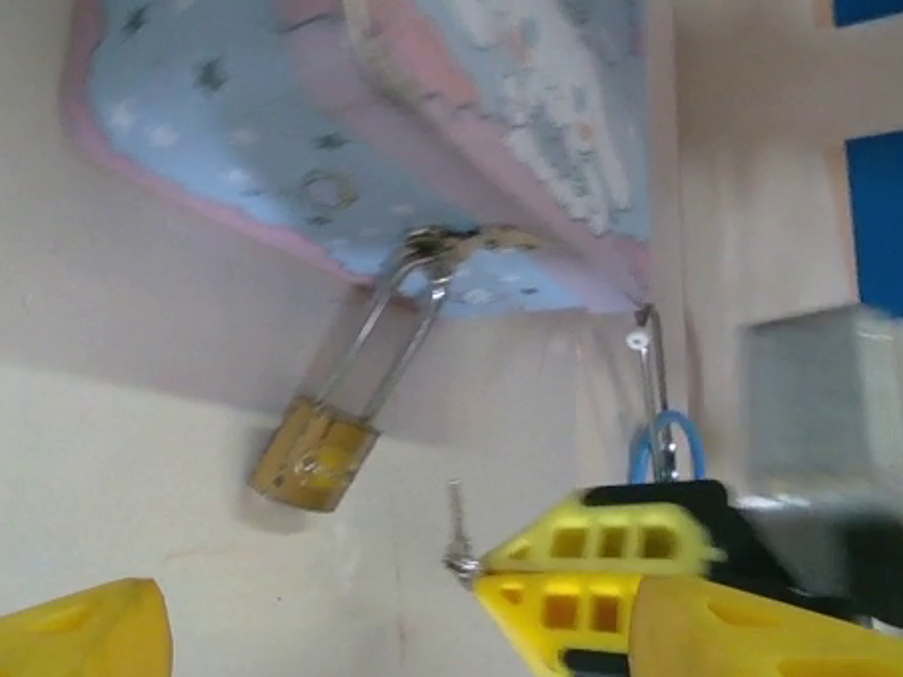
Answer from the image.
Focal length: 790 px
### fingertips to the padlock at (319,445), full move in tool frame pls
Left by 0.7 in, down by 1.5 in, forward by 3.7 in

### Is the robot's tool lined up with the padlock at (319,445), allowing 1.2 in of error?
No

